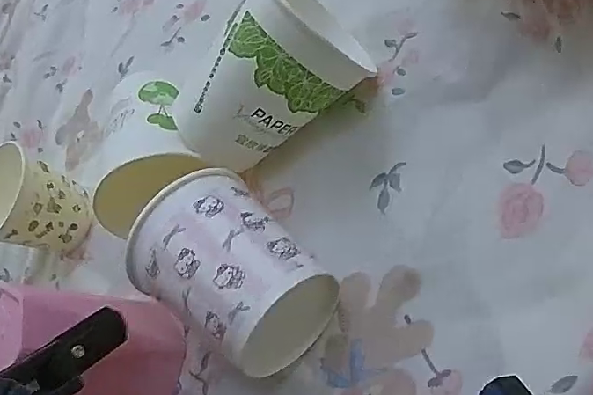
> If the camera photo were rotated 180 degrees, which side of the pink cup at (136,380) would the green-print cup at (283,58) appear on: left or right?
Left
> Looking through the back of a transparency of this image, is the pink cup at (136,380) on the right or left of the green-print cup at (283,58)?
Right
